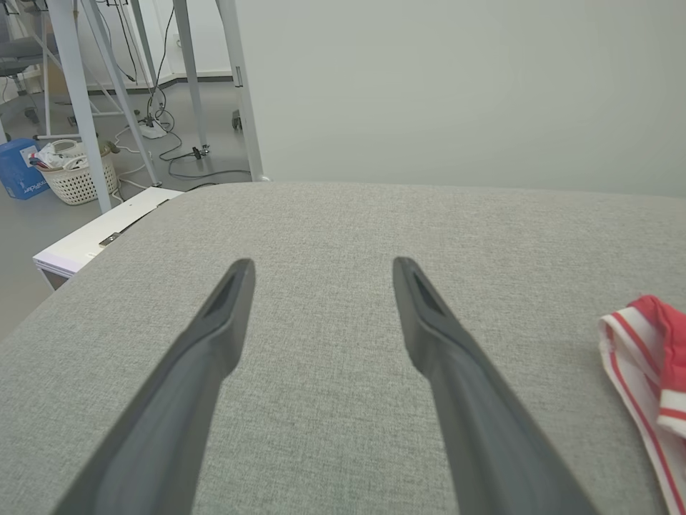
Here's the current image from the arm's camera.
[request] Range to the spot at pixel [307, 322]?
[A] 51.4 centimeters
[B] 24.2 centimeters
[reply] [B] 24.2 centimeters
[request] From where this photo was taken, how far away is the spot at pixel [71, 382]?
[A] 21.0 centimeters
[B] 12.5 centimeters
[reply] [A] 21.0 centimeters
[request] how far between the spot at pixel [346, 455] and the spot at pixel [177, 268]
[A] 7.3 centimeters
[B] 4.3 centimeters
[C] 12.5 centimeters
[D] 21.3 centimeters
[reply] [D] 21.3 centimeters
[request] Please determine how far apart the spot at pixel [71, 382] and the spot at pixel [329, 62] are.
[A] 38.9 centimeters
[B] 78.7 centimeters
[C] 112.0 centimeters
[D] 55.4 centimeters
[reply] [D] 55.4 centimeters
